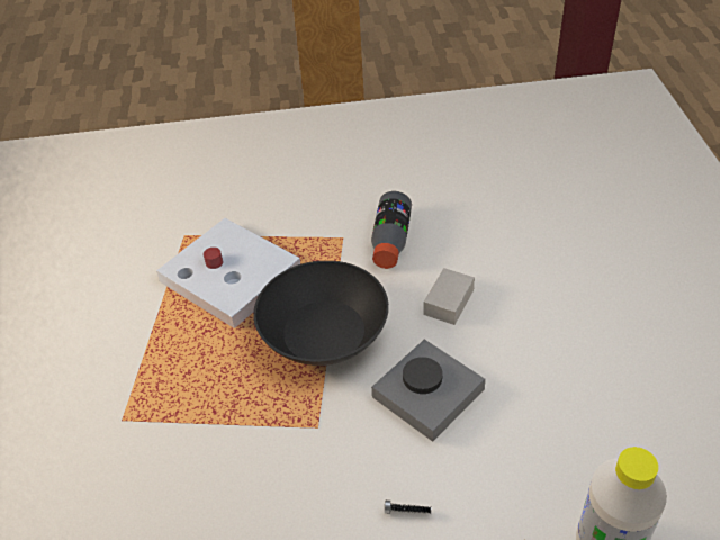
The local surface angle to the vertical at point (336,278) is 34°.
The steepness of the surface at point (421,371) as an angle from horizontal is 0°.
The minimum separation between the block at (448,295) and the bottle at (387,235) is 5.4 centimetres.
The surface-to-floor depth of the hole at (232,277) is 1.3 centimetres.
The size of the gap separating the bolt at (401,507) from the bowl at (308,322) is 15.0 centimetres.
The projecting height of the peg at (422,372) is 0.9 centimetres.
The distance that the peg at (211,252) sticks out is 1.6 centimetres.
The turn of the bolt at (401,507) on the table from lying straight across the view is 6°.
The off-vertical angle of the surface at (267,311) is 32°.
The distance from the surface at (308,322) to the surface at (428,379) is 16.4 centimetres.
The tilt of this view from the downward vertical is 45°.
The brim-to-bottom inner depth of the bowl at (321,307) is 3.8 centimetres.
